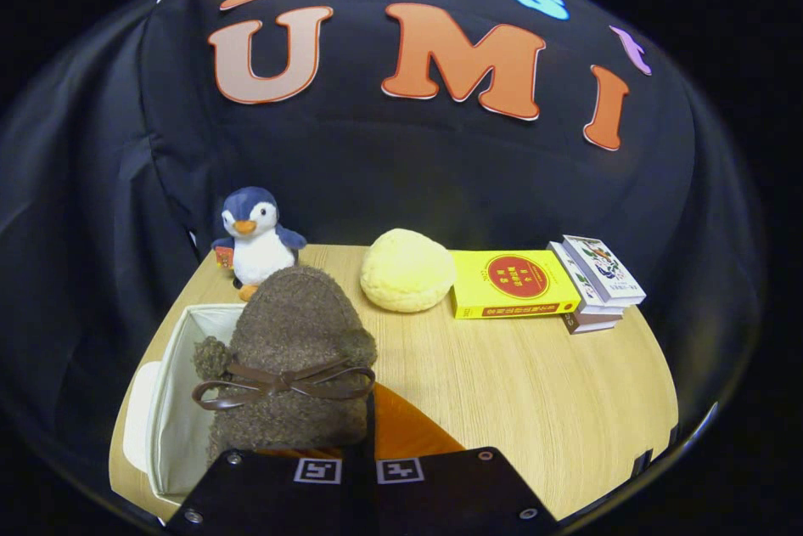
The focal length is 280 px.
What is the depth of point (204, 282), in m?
0.549
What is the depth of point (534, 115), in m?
0.450
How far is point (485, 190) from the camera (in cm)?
61.8
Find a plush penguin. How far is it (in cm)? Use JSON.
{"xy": [255, 239], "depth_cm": 46.6}
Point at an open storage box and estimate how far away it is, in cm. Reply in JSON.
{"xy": [171, 397], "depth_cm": 19.4}
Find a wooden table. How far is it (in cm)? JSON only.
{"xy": [540, 397], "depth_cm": 33.5}
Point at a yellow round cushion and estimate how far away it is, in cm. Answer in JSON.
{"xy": [406, 269], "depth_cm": 43.3}
